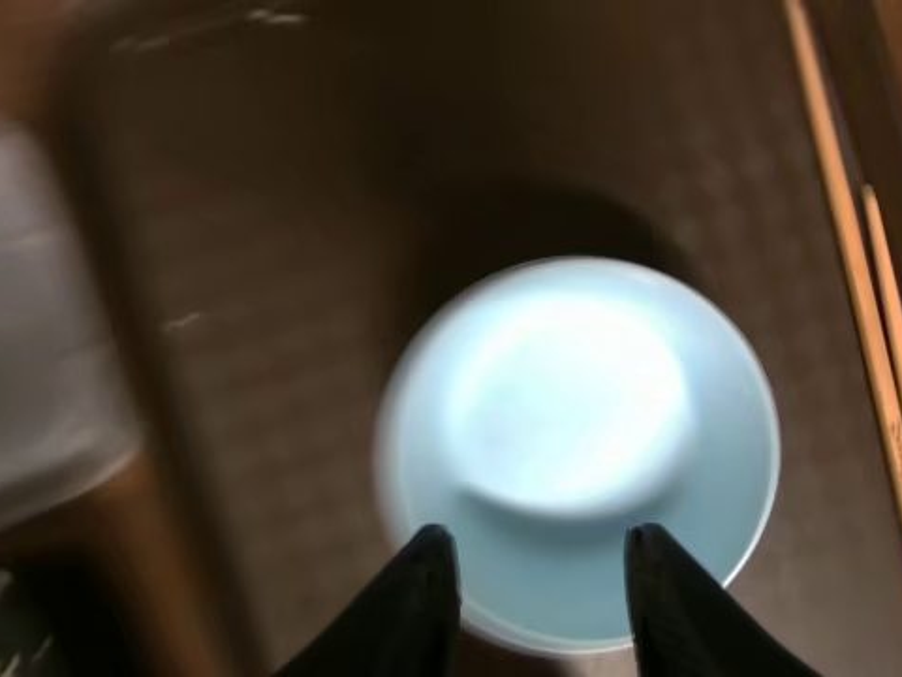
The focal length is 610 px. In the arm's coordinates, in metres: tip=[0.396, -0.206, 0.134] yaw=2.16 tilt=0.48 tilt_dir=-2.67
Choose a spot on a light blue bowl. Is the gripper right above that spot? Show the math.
Light blue bowl: pixel (575, 442)
Spot straight below the gripper: (509, 438)
Gap right in the image ≈ 0.025 m
Gap up in the image ≈ -0.002 m
Image right, in the arm's axes = (cos(yaw), sin(yaw)) = (cos(2.16), sin(2.16)) = (-0.556, 0.831)
Image up, in the arm's axes = (-sin(yaw), cos(yaw)) = (-0.831, -0.556)
Move = gap right · image right + gap up · image up = 0.025 · (-0.556, 0.831) + (-0.002) · (-0.831, -0.556) = (-0.012, 0.022) m
New position = tip + move = (0.396, -0.206) + (-0.012, 0.022) = (0.384, -0.184) m
Distance to move = √((-0.012)² + 0.022²) = 0.025 m
Lined up (within 0.02 m)? 0.025 ≥ 0.02, so no
